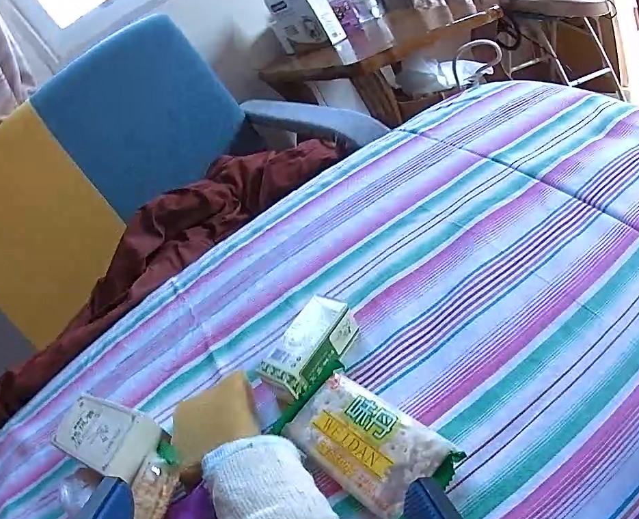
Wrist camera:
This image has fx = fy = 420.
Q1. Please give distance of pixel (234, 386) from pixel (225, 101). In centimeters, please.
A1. 81.8 cm

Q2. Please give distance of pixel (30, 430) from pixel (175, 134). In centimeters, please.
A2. 70.5 cm

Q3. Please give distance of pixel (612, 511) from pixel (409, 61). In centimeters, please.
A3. 100.5 cm

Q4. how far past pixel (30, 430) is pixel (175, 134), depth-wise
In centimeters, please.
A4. 52.0 cm

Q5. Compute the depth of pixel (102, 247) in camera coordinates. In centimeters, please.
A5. 87.0 cm

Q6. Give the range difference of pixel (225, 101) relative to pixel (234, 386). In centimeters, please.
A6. 66.1 cm

